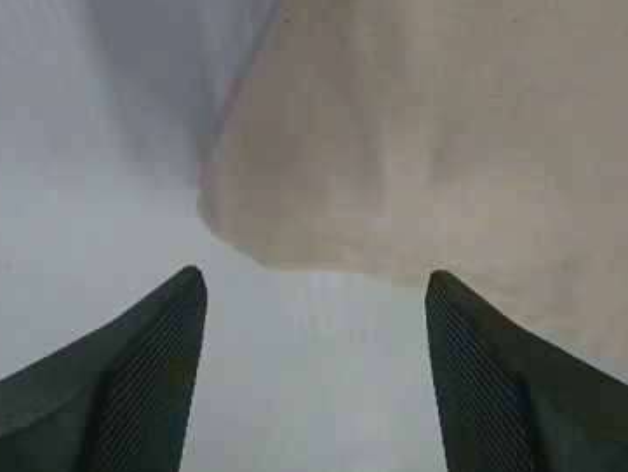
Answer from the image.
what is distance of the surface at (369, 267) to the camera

19.0 centimeters or so.

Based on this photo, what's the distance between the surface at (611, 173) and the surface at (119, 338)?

11.8 centimeters

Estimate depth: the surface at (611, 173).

Around 15.9 centimeters.

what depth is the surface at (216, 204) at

17.2 centimeters.

